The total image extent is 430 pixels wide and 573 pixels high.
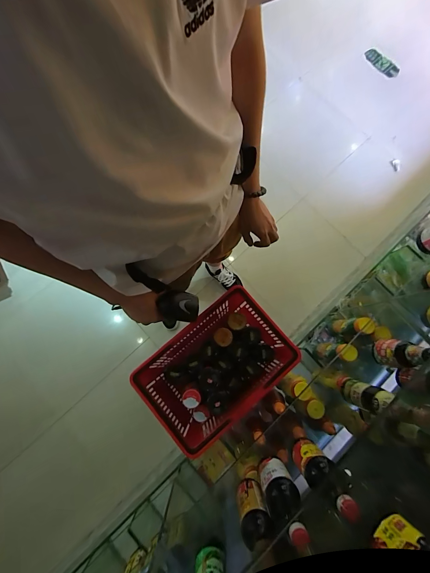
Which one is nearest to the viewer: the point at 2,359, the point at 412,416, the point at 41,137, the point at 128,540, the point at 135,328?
the point at 41,137

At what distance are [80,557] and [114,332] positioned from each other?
125.2cm

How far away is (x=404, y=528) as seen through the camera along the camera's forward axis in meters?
0.344

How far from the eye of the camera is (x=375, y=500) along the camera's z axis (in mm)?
703

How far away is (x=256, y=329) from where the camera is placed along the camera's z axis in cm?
95.9

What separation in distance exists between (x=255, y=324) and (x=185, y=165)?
28.77 inches

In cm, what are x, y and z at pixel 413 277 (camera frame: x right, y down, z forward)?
(101.2, -4.6, 135.8)

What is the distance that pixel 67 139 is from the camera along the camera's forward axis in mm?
197

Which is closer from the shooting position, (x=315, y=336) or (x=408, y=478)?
(x=408, y=478)

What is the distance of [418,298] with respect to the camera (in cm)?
131.0

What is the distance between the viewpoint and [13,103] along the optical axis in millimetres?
164

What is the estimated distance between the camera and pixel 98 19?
15.1 cm

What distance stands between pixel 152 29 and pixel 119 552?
1.558 metres

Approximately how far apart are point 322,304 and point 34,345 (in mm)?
1795

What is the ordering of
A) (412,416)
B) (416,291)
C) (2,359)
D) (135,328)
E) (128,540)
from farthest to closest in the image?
1. (135,328)
2. (2,359)
3. (416,291)
4. (128,540)
5. (412,416)

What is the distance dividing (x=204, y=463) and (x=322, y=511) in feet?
2.526

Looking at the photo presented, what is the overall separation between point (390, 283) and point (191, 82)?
53.82 inches

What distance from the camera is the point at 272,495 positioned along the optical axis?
547 millimetres

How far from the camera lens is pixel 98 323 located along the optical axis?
6.643 ft

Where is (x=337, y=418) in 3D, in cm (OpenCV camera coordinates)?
(45.0, 48.6, 97.9)

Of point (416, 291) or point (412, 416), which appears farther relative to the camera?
point (416, 291)

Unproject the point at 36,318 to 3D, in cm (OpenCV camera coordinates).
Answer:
(-113.3, 20.3, 168.9)

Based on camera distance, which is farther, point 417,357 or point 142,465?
point 142,465
